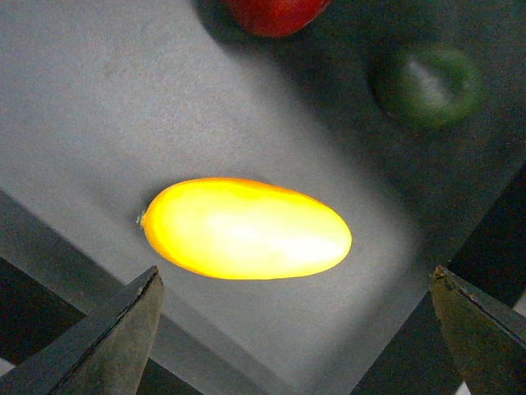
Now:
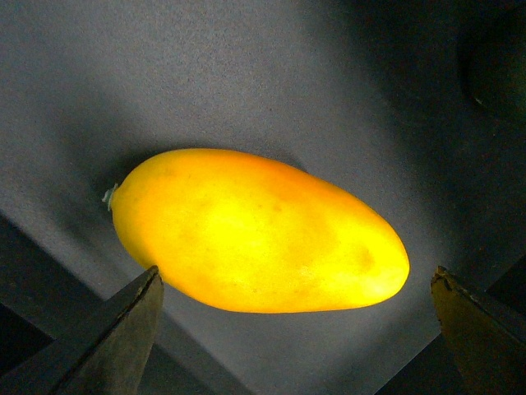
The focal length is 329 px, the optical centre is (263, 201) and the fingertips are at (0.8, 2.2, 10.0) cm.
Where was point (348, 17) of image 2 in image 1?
[281, 77]
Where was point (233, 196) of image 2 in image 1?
[216, 204]
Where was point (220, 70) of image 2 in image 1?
[200, 127]
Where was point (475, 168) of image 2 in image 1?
[407, 163]
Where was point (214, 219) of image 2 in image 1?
[210, 222]
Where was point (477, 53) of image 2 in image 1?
[377, 84]
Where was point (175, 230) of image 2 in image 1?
[186, 233]
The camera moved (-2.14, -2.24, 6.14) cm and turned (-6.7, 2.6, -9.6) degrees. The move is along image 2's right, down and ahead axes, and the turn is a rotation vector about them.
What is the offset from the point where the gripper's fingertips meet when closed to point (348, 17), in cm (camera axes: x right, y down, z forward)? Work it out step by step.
In image 1: (281, 77)
Lens distortion: small
Without the rotation = (281, 77) rotated by (6.7, -2.6, 9.6) degrees = (291, 35)
Disparity in x = 291 - 348 = -57 px
Pixels from centre = 291 - 263 = 28 px
Depth = (focal length * move right - pixels from centre * move ahead) / disparity = (329 * (-2.14) - 28 * 6.14) / (-57) = (-704.06 - 171.92) / (-57) = -875.98 / (-57) = 15.4 cm
Right of the camera = (x - centre x) * depth / focal length = (348 - 263) * 15.4 / 329 = 4.0 cm
Down from the camera = (y - centre y) * depth / focal length = (17 - 201) * 15.4 / 329 = -8.6 cm
Offset = (right, down, depth) - fingertips = (4.0, -8.6, 15.4) - (0.8, 2.2, 10.0) = (3.2, -10.8, 5.4) cm
If I closed now, would that point be between the fingertips? no
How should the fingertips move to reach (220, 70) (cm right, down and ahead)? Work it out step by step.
In image 1: (200, 127)
Lens distortion: small
Without the rotation = (200, 127) rotated by (6.7, -2.6, 9.6) degrees = (199, 73)
Disparity in x = 199 - 220 = -21 px
Pixels from centre = 199 - 263 = -64 px
Depth = (focal length * move right - pixels from centre * move ahead) / disparity = (329 * (-2.14) - (-64) * 6.14) / (-21) = (-704.06 - (-392.96)) / (-21) = -311.1 / (-21) = 14.8 cm
Right of the camera = (x - centre x) * depth / focal length = (220 - 263) * 14.8 / 329 = -1.9 cm
Down from the camera = (y - centre y) * depth / focal length = (70 - 201) * 14.8 / 329 = -5.9 cm
Offset = (right, down, depth) - fingertips = (-1.9, -5.9, 14.8) - (0.8, 2.2, 10.0) = (-2.7, -8.1, 4.8) cm
If I closed now, would that point be between the fingertips? no
